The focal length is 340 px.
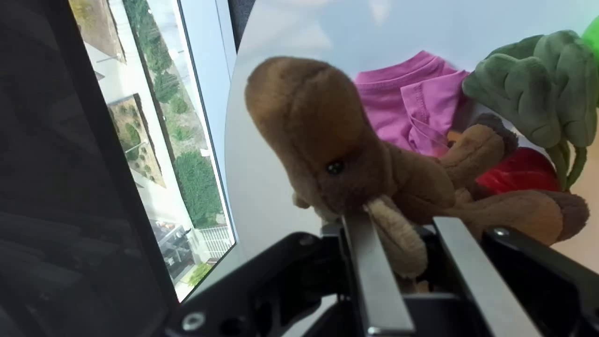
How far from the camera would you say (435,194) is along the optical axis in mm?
156

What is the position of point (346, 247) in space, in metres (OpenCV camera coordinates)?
(0.015, 0.026, 0.115)

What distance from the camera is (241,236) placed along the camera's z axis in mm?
568

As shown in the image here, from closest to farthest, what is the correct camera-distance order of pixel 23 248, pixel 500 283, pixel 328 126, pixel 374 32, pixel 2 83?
pixel 500 283, pixel 328 126, pixel 374 32, pixel 2 83, pixel 23 248

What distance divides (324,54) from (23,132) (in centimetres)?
70.6

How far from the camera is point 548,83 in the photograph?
216 mm

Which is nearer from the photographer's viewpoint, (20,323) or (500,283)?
(500,283)

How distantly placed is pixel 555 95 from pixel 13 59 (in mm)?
884

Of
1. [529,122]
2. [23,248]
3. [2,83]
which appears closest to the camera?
[529,122]

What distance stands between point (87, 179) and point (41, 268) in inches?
8.84

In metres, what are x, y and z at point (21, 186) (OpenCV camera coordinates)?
(-0.597, 0.035, 0.734)

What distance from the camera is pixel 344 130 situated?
0.415 feet

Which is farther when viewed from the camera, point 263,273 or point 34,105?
point 34,105

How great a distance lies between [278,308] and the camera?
0.332 ft

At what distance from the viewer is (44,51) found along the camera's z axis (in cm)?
73.1

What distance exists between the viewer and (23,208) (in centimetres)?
74.3

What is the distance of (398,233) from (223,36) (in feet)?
4.754

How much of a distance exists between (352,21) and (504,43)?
0.131 metres

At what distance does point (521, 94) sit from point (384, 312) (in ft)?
0.683

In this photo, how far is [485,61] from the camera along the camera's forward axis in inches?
9.34

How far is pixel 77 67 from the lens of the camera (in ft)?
2.620

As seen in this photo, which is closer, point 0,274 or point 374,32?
point 374,32

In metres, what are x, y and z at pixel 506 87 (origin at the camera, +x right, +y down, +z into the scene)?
(0.136, -0.055, 0.228)
